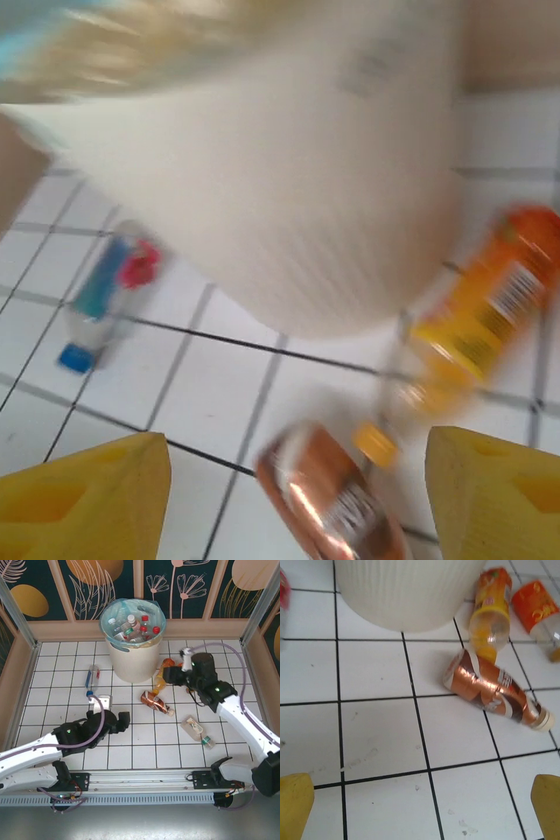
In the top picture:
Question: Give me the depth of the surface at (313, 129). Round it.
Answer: 19 cm

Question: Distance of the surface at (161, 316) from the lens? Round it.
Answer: 47 cm

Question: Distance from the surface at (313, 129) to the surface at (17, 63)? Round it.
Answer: 11 cm

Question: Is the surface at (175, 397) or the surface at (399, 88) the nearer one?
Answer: The surface at (399, 88)

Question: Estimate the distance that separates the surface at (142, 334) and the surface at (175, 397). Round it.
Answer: 9 cm

